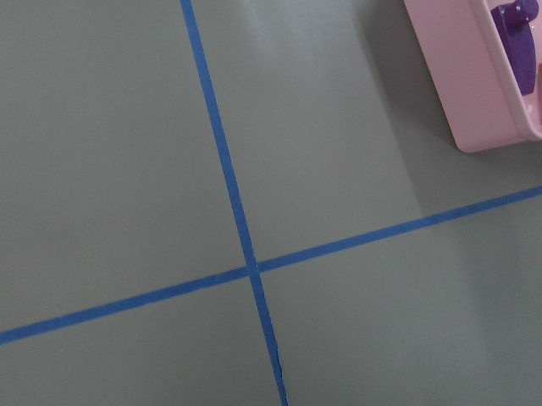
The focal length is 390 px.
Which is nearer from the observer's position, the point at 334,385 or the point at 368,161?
the point at 334,385

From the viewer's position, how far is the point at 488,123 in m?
0.363

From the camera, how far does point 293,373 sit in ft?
1.205

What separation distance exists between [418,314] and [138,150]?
0.316m

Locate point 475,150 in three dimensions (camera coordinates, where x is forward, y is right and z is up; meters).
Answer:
(0.402, 0.208, 0.056)

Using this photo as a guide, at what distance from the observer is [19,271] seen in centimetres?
33.1

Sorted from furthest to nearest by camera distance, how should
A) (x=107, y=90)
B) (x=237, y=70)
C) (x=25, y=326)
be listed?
(x=237, y=70), (x=107, y=90), (x=25, y=326)

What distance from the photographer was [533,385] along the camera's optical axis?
1.364 feet

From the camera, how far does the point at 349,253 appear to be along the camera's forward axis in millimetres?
389

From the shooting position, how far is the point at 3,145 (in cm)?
33.7

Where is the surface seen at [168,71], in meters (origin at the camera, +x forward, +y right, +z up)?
(0.370, -0.097, 0.126)

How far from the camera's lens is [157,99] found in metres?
0.366

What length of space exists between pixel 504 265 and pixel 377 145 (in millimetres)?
190

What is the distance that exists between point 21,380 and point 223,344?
0.551 feet

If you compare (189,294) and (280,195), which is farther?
(280,195)

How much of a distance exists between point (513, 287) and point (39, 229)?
471 mm

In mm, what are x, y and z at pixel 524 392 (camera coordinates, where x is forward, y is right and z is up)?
(413, 267, -198)

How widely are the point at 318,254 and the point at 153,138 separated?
0.624 feet

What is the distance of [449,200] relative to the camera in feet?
1.363

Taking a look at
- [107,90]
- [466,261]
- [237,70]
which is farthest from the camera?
[466,261]

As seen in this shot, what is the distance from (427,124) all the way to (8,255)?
1.368 feet

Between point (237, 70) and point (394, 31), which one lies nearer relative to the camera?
point (237, 70)

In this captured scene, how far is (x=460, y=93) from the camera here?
0.382 meters
